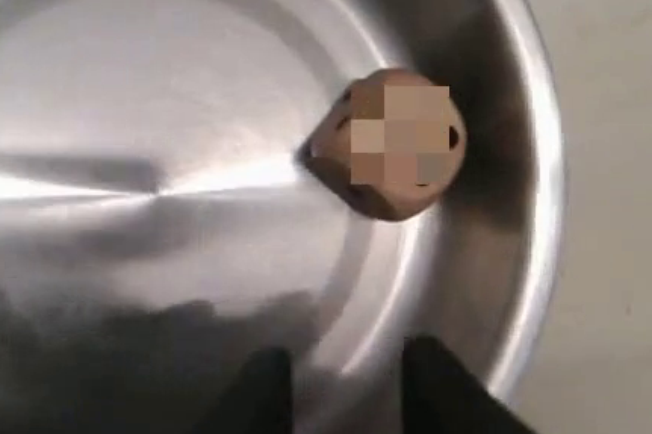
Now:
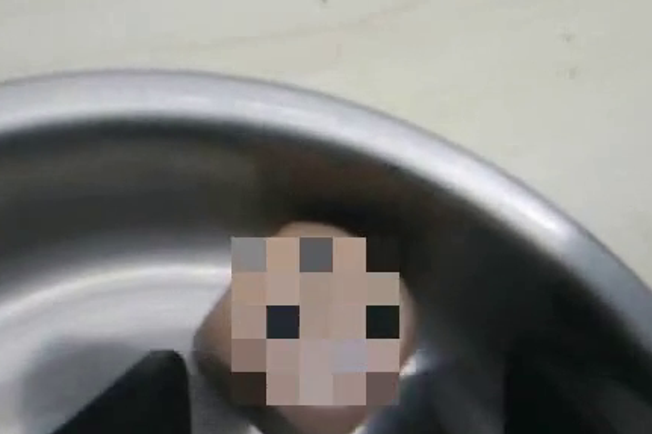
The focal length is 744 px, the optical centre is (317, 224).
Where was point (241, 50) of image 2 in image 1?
out of view
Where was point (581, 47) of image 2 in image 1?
out of view
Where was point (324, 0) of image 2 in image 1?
out of view
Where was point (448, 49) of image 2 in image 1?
out of view
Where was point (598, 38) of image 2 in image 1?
out of view
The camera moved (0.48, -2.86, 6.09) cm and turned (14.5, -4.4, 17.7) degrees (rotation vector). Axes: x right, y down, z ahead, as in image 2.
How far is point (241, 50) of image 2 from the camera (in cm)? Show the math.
In image 1: out of view, so can't triangulate
Depth by eye ≈ 16.1 cm
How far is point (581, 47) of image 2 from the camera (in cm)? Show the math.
In image 1: out of view, so can't triangulate
Depth by eye ≈ 17.7 cm
